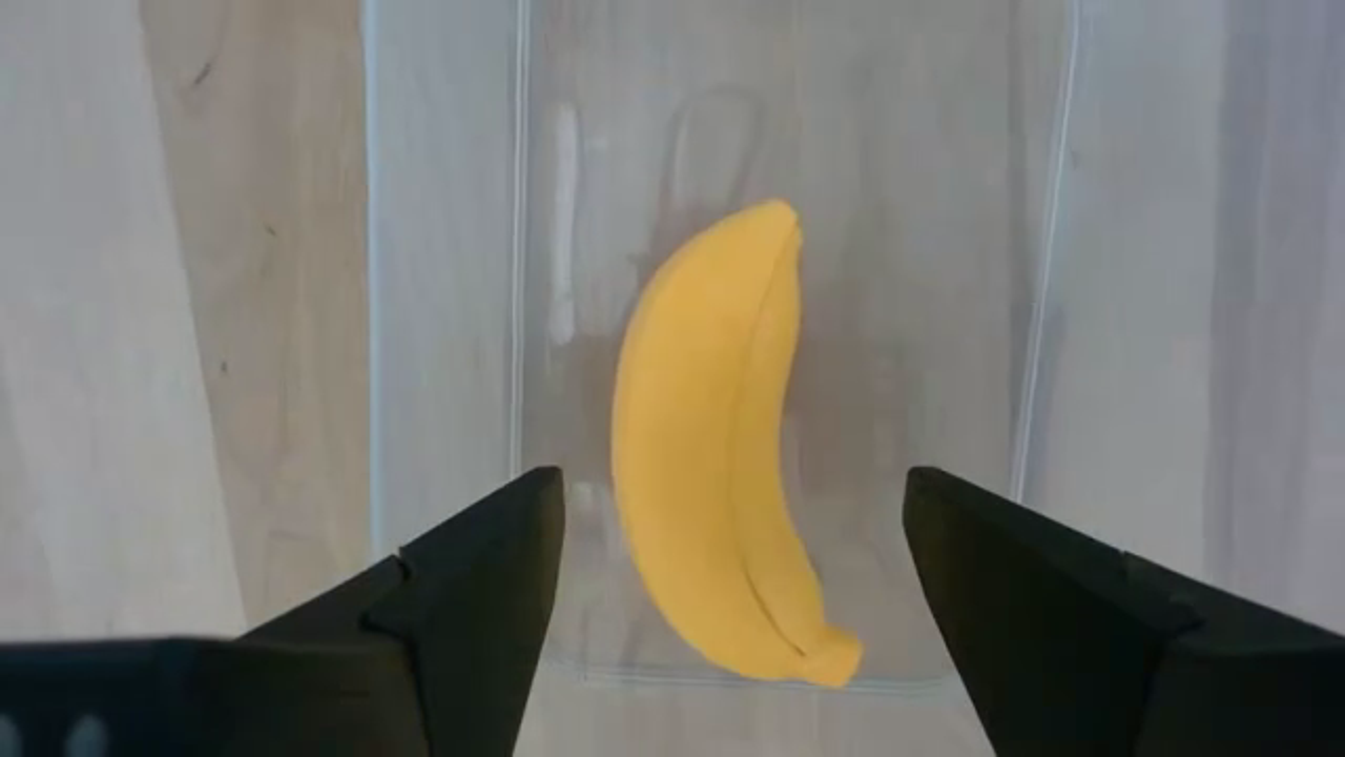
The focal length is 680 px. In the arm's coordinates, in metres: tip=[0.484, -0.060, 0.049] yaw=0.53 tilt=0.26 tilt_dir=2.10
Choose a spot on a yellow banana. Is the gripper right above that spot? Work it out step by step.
Yellow banana: pixel (723, 495)
Spot straight below the gripper: (737, 493)
Gap right in the image ≈ -0.003 m
Gap up in the image ≈ -0.001 m
Image right, in the arm's axes = (cos(yaw), sin(yaw)) = (cos(0.53), sin(0.53)) = (0.863, 0.506)
Image up, in the arm's axes = (-sin(yaw), cos(yaw)) = (-0.506, 0.863)
Move = gap right × image right + gap up × image up = -0.003 × (0.863, 0.506) + (-0.001) × (-0.506, 0.863) = (-0.002, -0.002) m
Target = tip + move = (0.484, -0.060) + (-0.002, -0.002) = (0.482, -0.062) m
Distance to move = √((-0.002)² + (-0.002)²) = 0.003 m
Lined up (within 0.02 m)? 0.003 < 0.02, so yes
